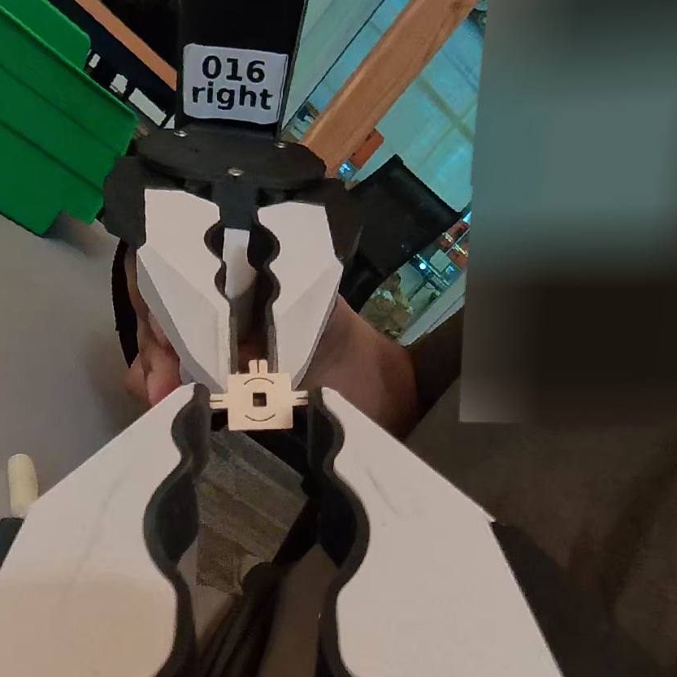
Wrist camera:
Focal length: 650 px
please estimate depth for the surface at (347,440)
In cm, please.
11.2
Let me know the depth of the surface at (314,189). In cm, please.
26.0
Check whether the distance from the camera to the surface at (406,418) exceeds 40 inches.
No
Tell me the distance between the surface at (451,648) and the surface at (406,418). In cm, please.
33.1
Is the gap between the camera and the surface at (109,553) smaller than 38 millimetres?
No
